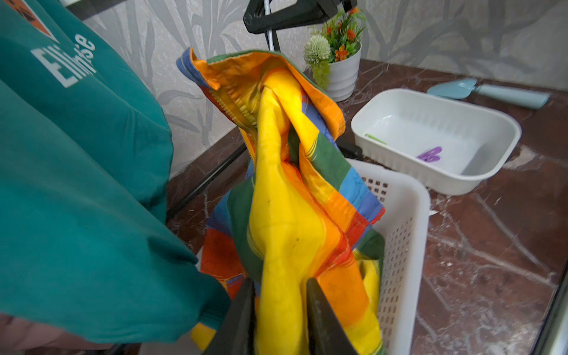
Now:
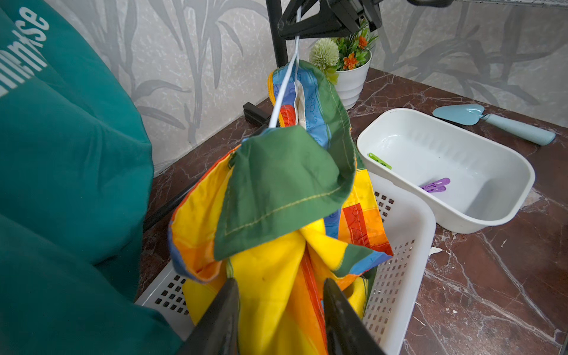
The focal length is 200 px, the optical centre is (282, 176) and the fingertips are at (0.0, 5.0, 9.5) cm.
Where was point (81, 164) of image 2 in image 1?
[122, 136]
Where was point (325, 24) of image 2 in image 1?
[306, 15]
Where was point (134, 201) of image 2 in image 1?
[159, 168]
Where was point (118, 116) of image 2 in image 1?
[145, 109]
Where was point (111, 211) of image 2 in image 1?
[143, 173]
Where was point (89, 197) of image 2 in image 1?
[128, 159]
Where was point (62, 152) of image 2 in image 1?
[110, 125]
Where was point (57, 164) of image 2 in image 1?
[107, 133]
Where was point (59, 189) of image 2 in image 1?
[109, 151]
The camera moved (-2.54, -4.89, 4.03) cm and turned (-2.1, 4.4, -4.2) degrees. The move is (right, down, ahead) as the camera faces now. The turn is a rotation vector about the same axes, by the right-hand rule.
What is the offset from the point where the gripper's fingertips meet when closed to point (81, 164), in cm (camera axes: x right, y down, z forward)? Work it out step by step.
Same point in image 1: (122, 136)
Lens distortion: small
Without the rotation = (122, 136) rotated by (2.1, -4.4, 4.2) degrees = (97, 112)
Disparity in y = 112 - 164 = -52 px
Pixels from centre = 112 - 176 = -64 px
Depth = (focal length * move down - pixels from centre * move ahead) / disparity = (200 * (-4.89) - (-64) * 4.03) / (-52) = (-978 - (-257.92)) / (-52) = -720.08 / (-52) = 13.8 cm
Right of the camera = (x - centre x) * depth / focal length = (81 - 282) * 13.8 / 200 = -13.9 cm
Down from the camera = (y - centre y) * depth / focal length = (164 - 176) * 13.8 / 200 = -0.8 cm
Offset = (right, down, depth) - fingertips = (-13.9, -0.8, 13.8) - (0.0, 5.0, 9.5) = (-13.9, -5.8, 4.3) cm
Between the fingers? no
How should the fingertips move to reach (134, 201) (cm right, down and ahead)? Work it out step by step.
Same point in image 1: (159, 168)
Lens distortion: small
Without the rotation = (159, 168) rotated by (2.1, -4.4, 4.2) degrees = (138, 150)
Disparity in y = 150 - 201 = -51 px
Pixels from centre = 150 - 176 = -26 px
Depth = (focal length * move down - pixels from centre * move ahead) / disparity = (200 * (-4.89) - (-26) * 4.03) / (-51) = (-978 - (-104.78)) / (-51) = -873.22 / (-51) = 17.1 cm
Right of the camera = (x - centre x) * depth / focal length = (134 - 282) * 17.1 / 200 = -12.7 cm
Down from the camera = (y - centre y) * depth / focal length = (201 - 176) * 17.1 / 200 = 2.1 cm
Offset = (right, down, depth) - fingertips = (-12.7, 2.1, 17.1) - (0.0, 5.0, 9.5) = (-12.7, -2.9, 7.6) cm
Between the fingers? no
